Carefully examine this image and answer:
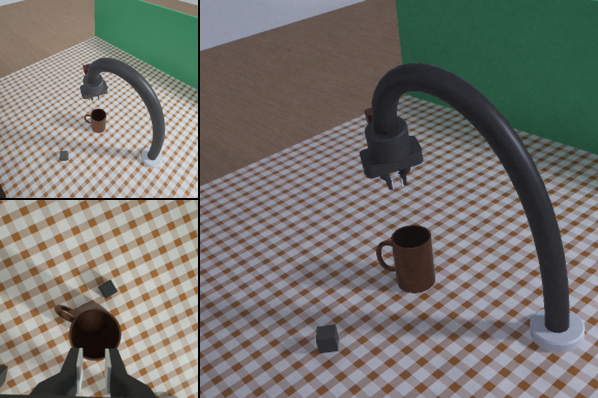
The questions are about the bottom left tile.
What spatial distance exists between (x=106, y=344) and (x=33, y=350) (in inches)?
6.50

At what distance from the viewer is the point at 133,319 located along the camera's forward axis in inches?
13.12

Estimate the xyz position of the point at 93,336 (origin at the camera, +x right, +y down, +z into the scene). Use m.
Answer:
(-0.011, 0.079, 0.322)

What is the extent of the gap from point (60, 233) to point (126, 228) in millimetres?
137

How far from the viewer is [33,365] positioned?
315 millimetres

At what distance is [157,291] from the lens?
1.099 feet

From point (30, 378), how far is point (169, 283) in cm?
36.4

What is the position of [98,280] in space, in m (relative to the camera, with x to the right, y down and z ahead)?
(-0.002, -0.040, 0.319)

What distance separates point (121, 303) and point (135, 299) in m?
0.03

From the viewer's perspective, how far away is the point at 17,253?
0.30 meters

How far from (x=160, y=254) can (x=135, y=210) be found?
4.21 inches

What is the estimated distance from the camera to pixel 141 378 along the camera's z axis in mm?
345

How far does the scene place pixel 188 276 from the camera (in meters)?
0.34

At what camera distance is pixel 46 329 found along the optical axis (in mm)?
313

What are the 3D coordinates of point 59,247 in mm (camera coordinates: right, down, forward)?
(-81, -106, 305)

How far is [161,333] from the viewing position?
343mm

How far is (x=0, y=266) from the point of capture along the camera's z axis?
29.4 cm
